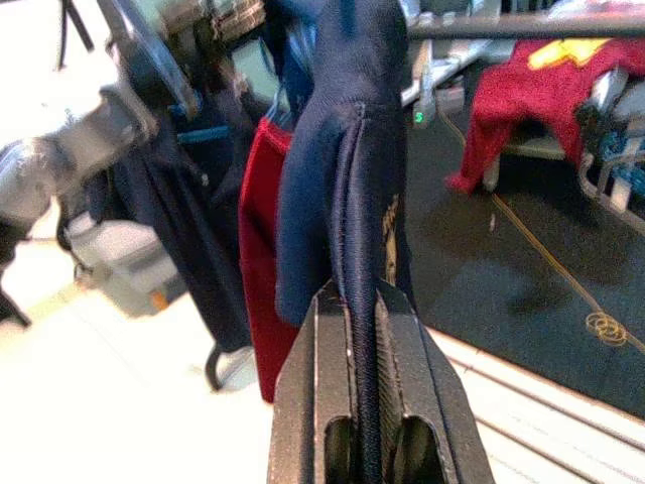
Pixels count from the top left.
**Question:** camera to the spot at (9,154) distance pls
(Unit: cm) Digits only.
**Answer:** 23.0

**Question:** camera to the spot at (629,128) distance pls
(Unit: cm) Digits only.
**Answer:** 107.0

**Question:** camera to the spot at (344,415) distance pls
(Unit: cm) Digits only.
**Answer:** 6.3

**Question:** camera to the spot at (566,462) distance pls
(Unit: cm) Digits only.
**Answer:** 76.5

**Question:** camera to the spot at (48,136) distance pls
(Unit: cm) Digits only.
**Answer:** 24.0

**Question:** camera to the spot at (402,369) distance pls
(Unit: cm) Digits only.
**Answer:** 7.1

